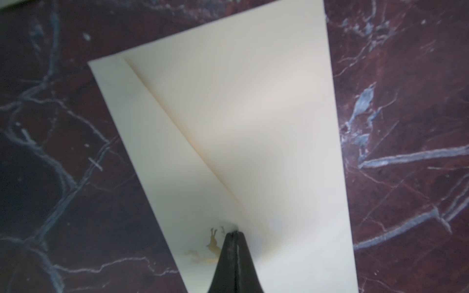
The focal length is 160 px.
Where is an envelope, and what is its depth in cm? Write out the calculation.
Pixel: (253, 114)
Edge pixels: (134, 168), (340, 143)
Size in the image = sqrt((340 - 134)^2 + (168 - 143)^2) = 208 px
Actual size ≈ 11.2 cm
Depth = focal length * actual size / size in the image = 160 * 11.2 / 208 = 8.6 cm
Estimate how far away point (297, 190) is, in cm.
9.4
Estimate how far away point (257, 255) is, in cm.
10.4
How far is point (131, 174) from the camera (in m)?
0.091
